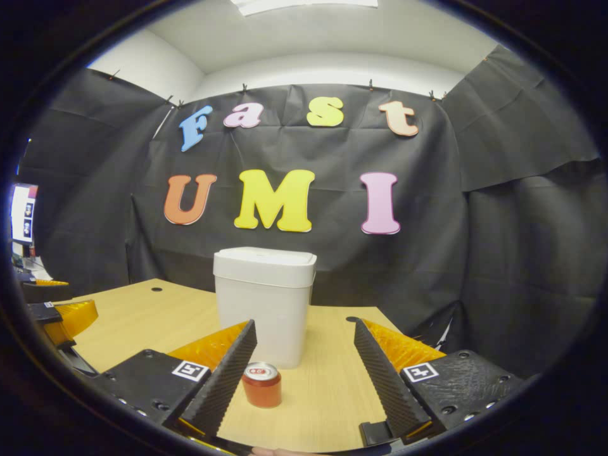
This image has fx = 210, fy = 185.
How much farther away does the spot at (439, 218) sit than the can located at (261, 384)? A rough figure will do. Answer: roughly 541 millimetres
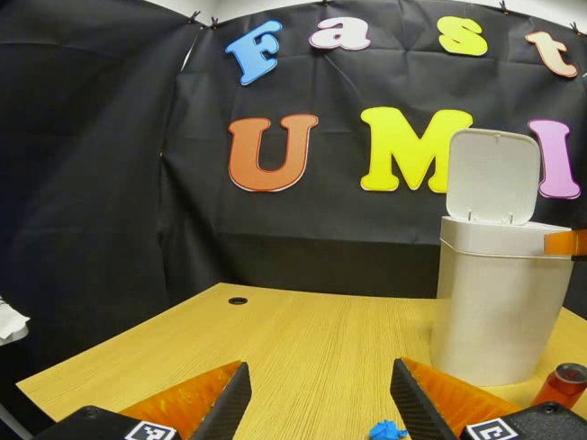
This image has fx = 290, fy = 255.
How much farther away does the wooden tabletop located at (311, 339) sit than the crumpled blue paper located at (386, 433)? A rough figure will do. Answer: roughly 277 millimetres
